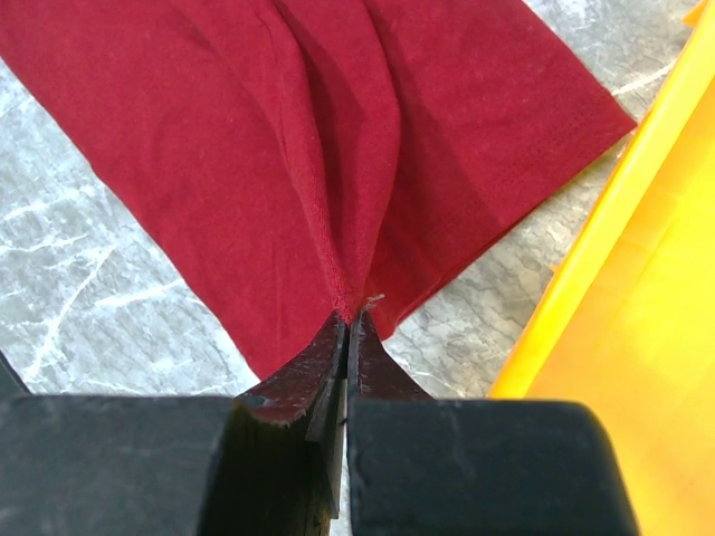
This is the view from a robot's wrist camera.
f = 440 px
depth of the spot at [310, 288]
Answer in a sentence. The spot at [310, 288] sits about 10.5 in away.
So how far away from us is the spot at [397, 304] in this picture? Tell me briefly. Around 9.7 in.
Where along the depth axis is the spot at [261, 151], counting from the camera? Tell me briefly. Estimated at 10.3 in.
How far is the spot at [505, 394] from the spot at [550, 386]? Tell me briefly. Somewhere around 2.6 in.
If I drew a straight line from the spot at [38, 230] to the spot at [669, 106], how long would it be? Answer in a sentence. They're about 15.2 in apart.
Is the spot at [38, 230] at a shallower depth than the spot at [550, 386]? Return a boolean. False
Depth-wise, the spot at [669, 106] or the spot at [505, 394]: which comes first? Answer in a sentence. I'd say the spot at [669, 106].
